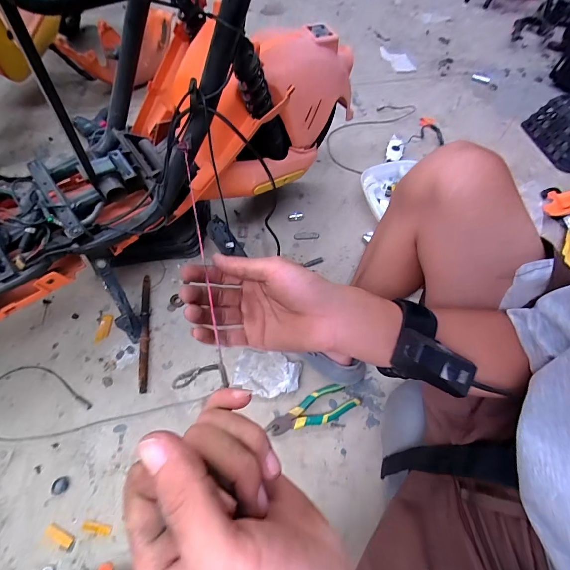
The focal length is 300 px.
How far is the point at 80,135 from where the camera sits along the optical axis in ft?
3.52

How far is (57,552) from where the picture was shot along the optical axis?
47.8 centimetres

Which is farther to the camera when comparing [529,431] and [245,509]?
[529,431]

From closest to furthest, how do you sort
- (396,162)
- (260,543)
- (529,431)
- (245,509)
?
(260,543)
(245,509)
(529,431)
(396,162)

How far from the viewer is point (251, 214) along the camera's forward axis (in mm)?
907

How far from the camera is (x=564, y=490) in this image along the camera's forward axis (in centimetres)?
20.8

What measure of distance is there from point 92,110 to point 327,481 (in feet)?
4.70

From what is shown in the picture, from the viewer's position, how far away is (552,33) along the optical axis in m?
1.64

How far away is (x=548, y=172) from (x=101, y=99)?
164.0 centimetres

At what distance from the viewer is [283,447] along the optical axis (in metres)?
0.56

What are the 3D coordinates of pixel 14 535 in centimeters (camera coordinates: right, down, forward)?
(-43.6, 40.3, 49.0)

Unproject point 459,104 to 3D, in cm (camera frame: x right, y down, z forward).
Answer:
(75.8, -78.4, 132.0)

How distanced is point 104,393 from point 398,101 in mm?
1477

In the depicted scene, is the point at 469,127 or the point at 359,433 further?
the point at 469,127

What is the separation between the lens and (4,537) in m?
0.49

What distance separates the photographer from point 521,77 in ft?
4.90

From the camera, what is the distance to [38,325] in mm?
694

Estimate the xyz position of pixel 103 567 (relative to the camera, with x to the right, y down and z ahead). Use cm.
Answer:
(-27.7, 43.1, 46.5)

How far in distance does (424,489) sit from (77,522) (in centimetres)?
54.2

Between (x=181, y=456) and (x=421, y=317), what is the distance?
23.2 centimetres

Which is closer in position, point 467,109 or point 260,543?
point 260,543

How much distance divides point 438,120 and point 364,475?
1.33m

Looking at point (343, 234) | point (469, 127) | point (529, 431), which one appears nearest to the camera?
point (529, 431)
